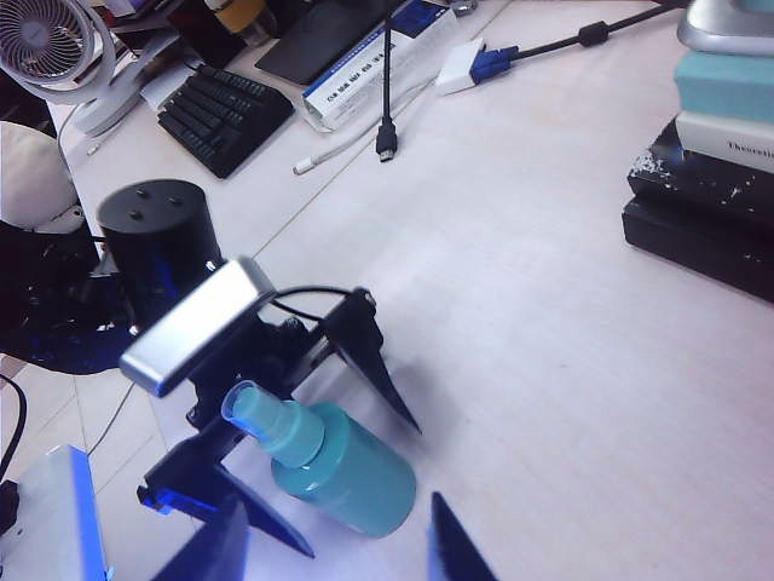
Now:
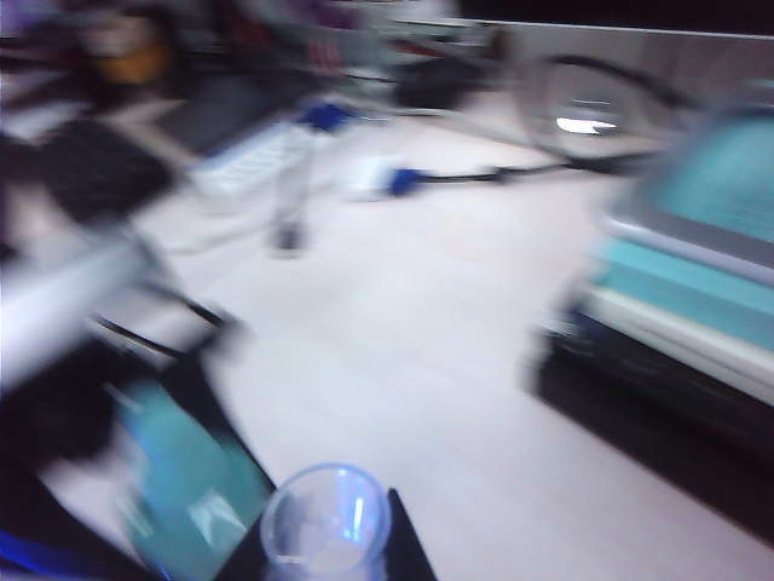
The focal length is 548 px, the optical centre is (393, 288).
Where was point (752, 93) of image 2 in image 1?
out of view
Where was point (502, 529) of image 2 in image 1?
[592, 363]
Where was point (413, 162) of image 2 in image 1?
[499, 42]
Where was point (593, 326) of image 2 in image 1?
[678, 157]
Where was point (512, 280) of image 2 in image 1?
[607, 137]
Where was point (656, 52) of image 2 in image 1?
out of view
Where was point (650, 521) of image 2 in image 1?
[744, 340]
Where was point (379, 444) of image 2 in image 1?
[477, 306]
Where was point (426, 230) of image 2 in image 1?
[518, 106]
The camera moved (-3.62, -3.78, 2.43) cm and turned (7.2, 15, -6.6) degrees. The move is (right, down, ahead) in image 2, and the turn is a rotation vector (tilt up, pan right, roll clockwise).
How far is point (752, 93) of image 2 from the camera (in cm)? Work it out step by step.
Match in image 1: out of view, so can't triangulate
Depth by eye ≈ 32.7 cm
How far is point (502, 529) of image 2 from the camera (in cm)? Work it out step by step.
Match in image 1: (592, 363)
Lens distortion: small
With the camera's turn undone = (592, 363) rotated by (-7.2, -15, 6.6) degrees = (430, 443)
Shift in y = 443 - 529 = -86 px
Pixels from centre = 443 - 288 = 155 px
Depth = (focal length · move down - pixels from centre · move ahead) / shift = (548 · (-3.78) - 155 · 2.43) / (-86) = (-2071.44 - 376.65) / (-86) = -2448.09 / (-86) = 28.5 cm
